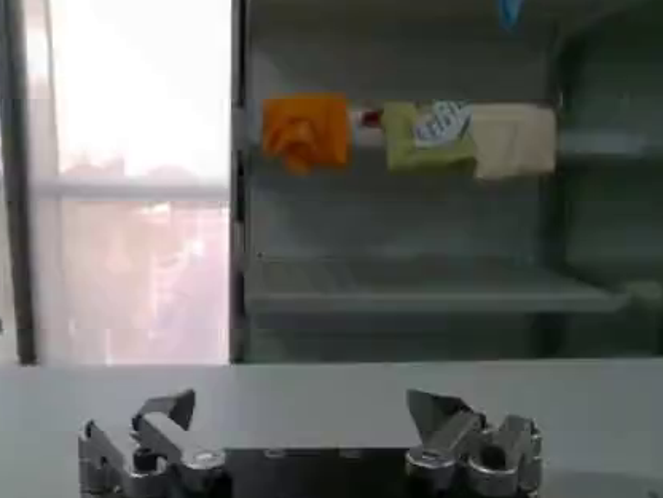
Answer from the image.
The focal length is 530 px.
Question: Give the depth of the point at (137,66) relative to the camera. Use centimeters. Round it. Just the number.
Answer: 158

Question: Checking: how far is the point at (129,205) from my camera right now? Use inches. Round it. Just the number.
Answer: 64

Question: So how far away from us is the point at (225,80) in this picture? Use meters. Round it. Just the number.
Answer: 1.61

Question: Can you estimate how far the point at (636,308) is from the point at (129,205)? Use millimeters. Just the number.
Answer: 1425

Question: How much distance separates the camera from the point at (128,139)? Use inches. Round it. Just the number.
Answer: 63

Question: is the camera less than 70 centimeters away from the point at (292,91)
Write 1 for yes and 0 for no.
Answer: 0

